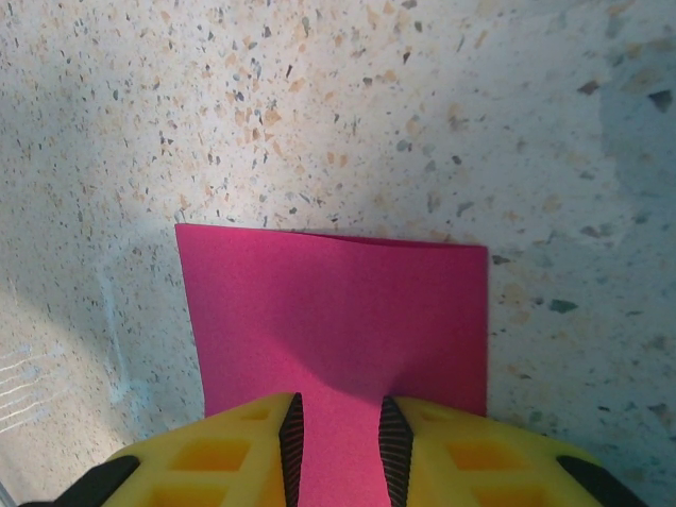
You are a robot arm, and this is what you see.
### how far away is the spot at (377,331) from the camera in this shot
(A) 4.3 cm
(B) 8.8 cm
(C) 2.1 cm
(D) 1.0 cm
(B)

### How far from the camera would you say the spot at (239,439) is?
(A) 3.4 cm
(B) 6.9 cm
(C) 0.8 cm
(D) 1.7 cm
(B)

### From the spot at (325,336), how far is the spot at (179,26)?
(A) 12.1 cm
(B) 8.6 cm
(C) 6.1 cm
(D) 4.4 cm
(B)

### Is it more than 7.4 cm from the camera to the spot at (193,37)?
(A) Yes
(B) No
(A)

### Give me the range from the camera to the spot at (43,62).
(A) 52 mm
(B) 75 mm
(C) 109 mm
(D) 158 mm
(D)

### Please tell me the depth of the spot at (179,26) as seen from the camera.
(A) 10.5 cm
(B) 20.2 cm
(A)

